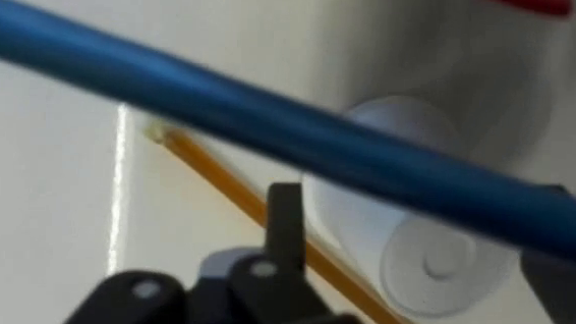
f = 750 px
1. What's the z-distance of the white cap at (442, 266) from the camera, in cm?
18.7 cm.
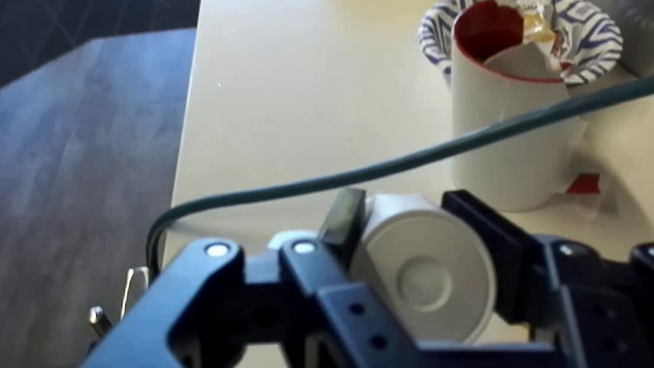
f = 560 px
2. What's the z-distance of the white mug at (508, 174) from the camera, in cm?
34.3 cm.
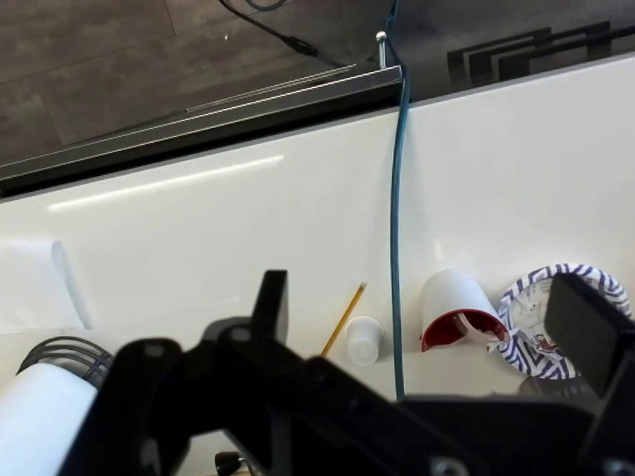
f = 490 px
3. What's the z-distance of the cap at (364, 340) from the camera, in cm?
58.0 cm.
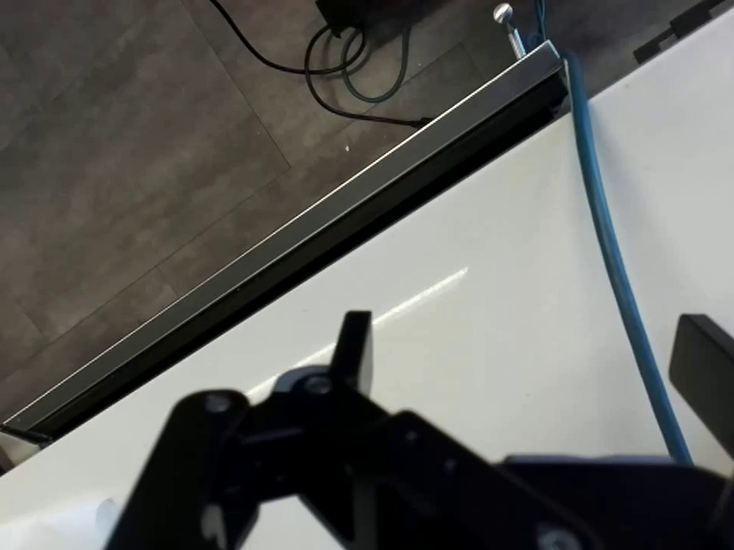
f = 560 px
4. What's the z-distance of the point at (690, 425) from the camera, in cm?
31.6 cm.
